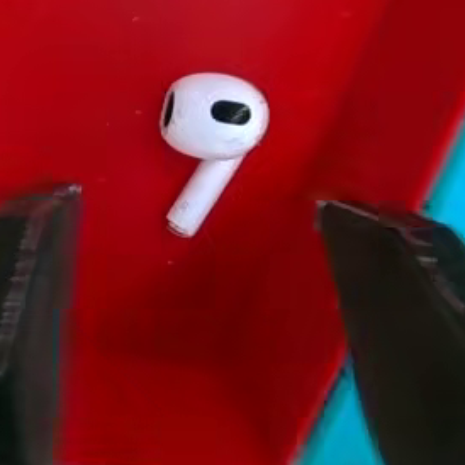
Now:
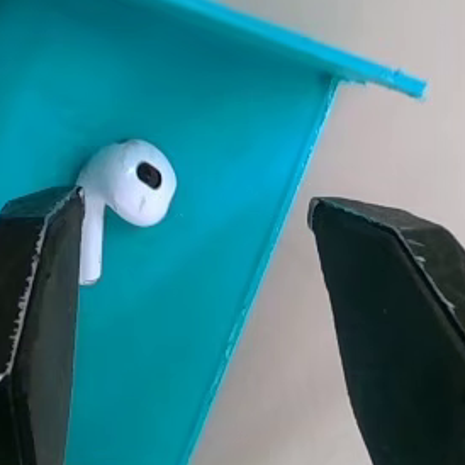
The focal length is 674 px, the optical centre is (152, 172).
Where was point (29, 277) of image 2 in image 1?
on the gripper
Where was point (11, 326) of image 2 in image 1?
on the gripper
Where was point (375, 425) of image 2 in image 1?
on the gripper
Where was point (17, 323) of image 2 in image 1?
on the gripper
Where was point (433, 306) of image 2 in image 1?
on the gripper
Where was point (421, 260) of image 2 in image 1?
on the gripper
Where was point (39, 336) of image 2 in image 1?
on the gripper
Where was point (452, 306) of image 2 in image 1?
on the gripper
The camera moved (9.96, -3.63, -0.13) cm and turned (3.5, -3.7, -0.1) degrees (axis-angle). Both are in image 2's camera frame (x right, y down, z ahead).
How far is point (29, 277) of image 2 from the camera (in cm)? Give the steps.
Same point in image 1: it moves with the camera, so can't triangulate
Depth by eye ≈ 7.2 cm
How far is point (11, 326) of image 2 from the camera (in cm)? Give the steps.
Same point in image 1: it moves with the camera, so can't triangulate
Depth by eye ≈ 6.5 cm
